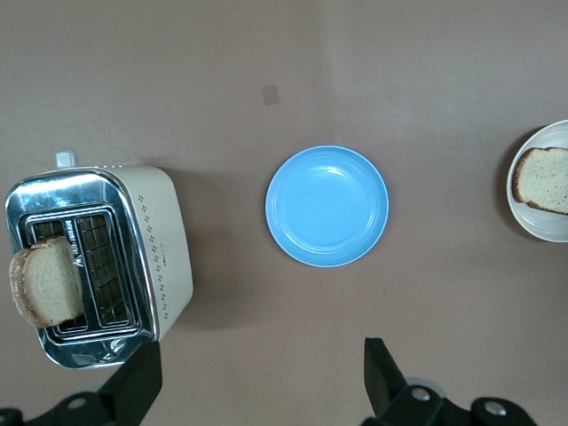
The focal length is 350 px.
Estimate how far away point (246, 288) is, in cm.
60.4
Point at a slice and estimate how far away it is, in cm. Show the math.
Location: (44, 274)
Endpoints: (33, 246), (58, 323)
Apparent size = √((58 - 33)² + (323 - 246)²) = 81 px
Actual size ≈ 9.4 cm
Depth = focal length · actual size / apparent size = 350 · 9.4 / 81 = 40.6 cm
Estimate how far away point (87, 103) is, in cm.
55.6
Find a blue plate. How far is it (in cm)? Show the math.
Location: (326, 197)
Endpoints: (265, 206), (388, 206)
Apparent size = 388 - 265 = 123 px
Actual size ≈ 20.0 cm
Depth = focal length · actual size / apparent size = 350 · 20.0 / 123 = 56.9 cm
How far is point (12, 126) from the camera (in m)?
0.561
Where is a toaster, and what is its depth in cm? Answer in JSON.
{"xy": [117, 213], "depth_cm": 39.9}
